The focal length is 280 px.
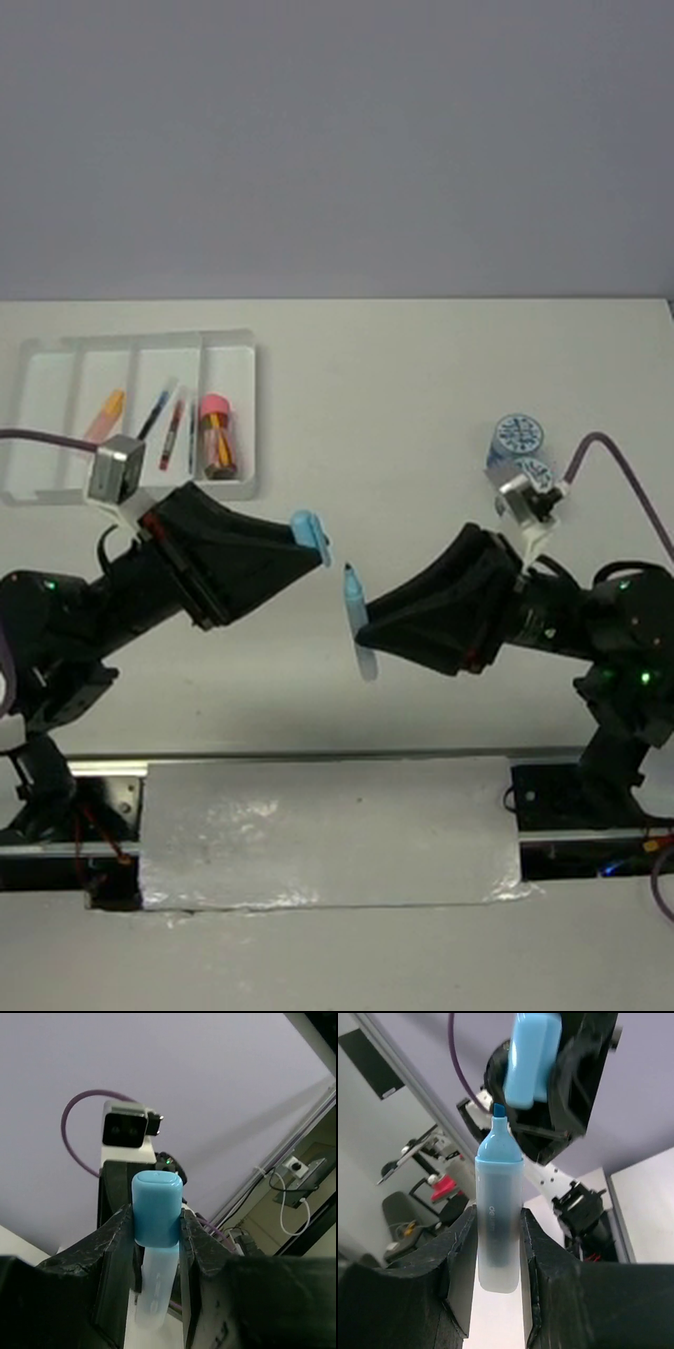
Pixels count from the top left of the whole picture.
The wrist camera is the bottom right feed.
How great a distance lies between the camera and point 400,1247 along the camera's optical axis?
8.496 feet

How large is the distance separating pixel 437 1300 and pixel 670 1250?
510mm

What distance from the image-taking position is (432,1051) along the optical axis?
27.13 inches

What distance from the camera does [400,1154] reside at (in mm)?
2499

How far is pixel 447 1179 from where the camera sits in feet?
4.940

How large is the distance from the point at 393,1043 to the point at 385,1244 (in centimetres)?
243.3

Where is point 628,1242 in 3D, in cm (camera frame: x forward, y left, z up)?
(53.8, -24.2, -12.1)

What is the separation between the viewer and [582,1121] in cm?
19.5

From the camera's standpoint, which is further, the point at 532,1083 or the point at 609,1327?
the point at 532,1083

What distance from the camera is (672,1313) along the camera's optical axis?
1.18 inches

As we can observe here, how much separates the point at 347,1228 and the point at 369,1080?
206.0 cm

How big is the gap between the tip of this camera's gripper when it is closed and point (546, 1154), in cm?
21.9

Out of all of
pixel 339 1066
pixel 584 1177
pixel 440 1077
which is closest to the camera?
pixel 440 1077

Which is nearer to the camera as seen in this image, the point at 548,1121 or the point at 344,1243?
the point at 548,1121

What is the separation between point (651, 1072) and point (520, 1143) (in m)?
0.478

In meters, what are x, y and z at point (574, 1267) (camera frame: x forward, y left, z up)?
(0.036, -0.009, -0.011)

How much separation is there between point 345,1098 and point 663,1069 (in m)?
2.429

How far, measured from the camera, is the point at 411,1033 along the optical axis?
2.212 ft

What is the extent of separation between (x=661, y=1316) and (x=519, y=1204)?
0.112 meters

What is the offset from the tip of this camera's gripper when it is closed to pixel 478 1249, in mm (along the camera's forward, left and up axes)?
(2, 11, -20)

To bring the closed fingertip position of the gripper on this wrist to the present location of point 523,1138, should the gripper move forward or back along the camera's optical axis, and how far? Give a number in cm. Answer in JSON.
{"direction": "forward", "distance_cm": 19.9}

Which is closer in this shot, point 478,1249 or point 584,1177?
point 478,1249

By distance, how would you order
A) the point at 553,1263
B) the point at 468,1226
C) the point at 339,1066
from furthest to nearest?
the point at 339,1066, the point at 468,1226, the point at 553,1263

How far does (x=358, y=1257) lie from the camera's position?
8.459 feet

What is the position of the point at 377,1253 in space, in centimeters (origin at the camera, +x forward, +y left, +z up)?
(263.2, 122.7, -69.2)

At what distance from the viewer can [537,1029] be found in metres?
0.124

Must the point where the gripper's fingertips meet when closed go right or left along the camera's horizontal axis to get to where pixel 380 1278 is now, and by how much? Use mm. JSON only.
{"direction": "left", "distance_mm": 16}
